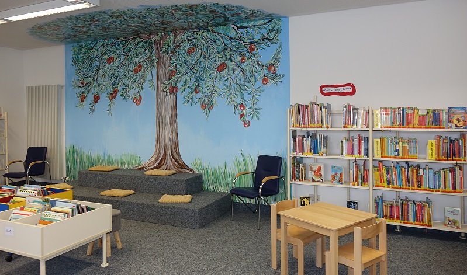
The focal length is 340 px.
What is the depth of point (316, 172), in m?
5.03
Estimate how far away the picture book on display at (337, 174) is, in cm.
494.9
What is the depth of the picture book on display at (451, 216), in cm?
430.9
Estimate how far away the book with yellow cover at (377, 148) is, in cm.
459.4
